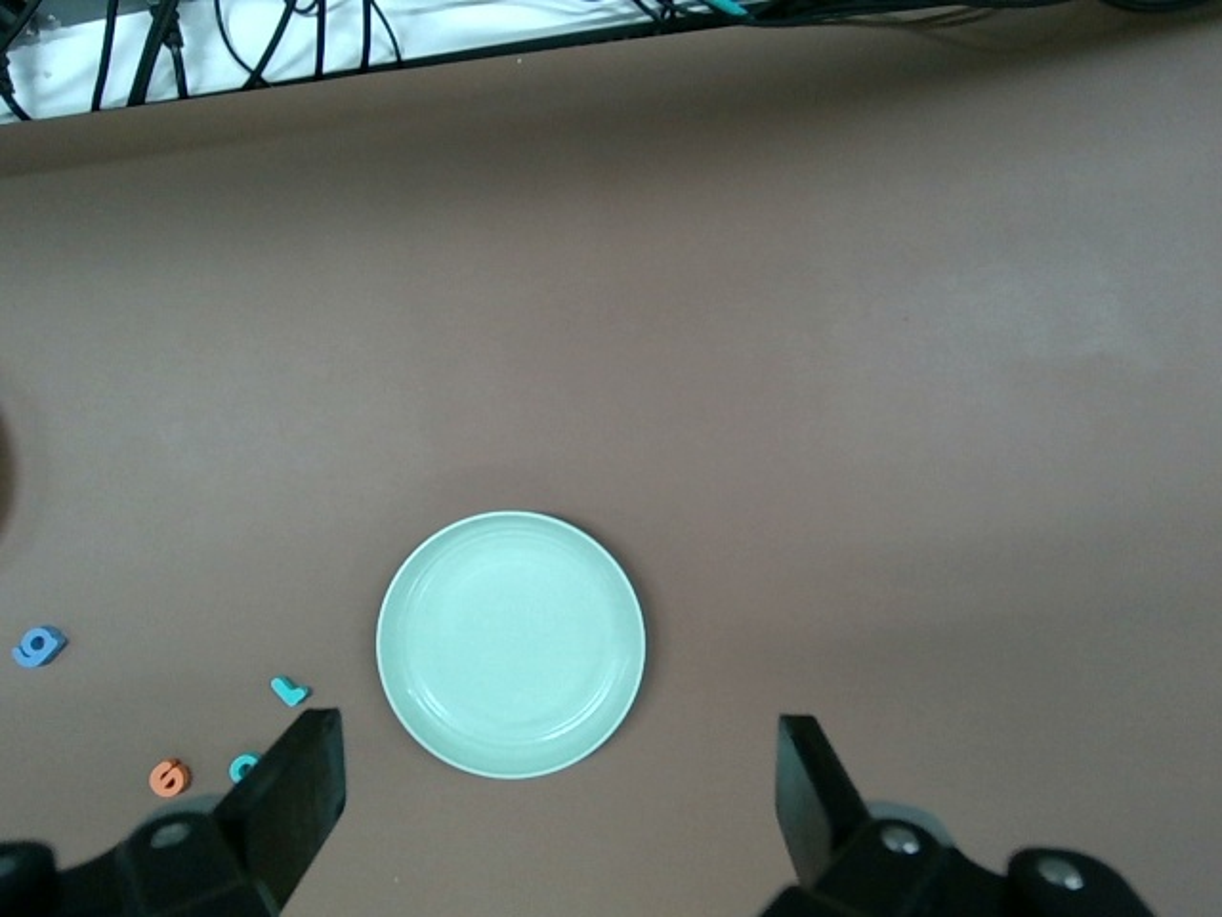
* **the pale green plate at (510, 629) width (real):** 20 cm
